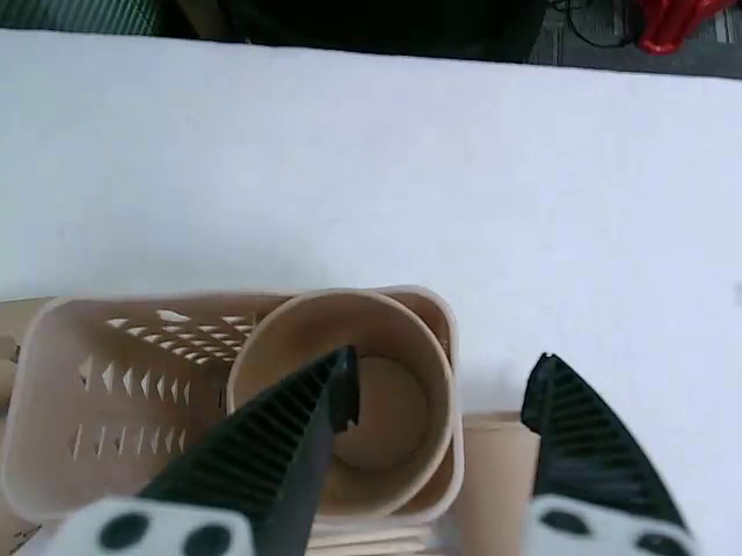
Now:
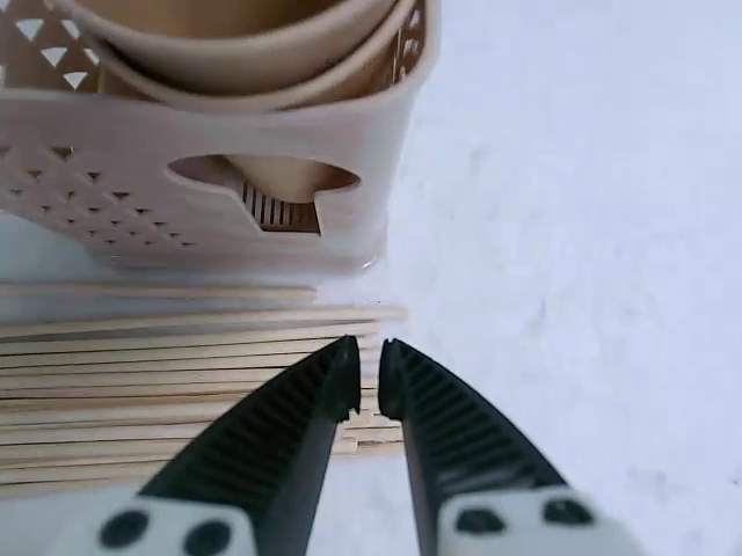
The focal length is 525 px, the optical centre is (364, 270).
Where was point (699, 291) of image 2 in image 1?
[712, 446]
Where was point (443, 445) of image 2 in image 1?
on the gripper
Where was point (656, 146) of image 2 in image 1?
[662, 316]
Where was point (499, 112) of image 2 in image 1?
[520, 296]
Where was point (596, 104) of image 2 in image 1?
[605, 282]
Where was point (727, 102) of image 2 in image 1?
[725, 269]
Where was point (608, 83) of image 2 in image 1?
[613, 263]
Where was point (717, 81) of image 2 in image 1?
[713, 251]
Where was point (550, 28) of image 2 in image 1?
[558, 217]
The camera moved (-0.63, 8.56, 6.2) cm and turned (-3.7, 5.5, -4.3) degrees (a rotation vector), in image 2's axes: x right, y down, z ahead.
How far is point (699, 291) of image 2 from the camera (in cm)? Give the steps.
In image 1: (712, 446)
Lens distortion: small
With the camera's turn undone = (712, 446) rotated by (3.7, -5.5, 4.3) degrees = (626, 422)
Shift in y = 422 − 291 = 131 px
Pixels from centre = 422 − 270 = 152 px
Depth = (focal length × move down − pixels from centre × move ahead) ÷ shift = (525 × 8.56 − 152 × 6.2) ÷ 131 = (4494 − 942.4) ÷ 131 = 3551.6 ÷ 131 = 27.1 cm
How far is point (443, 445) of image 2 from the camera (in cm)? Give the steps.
In image 1: it moves with the camera, so can't triangulate
Depth by eye ≈ 9.3 cm
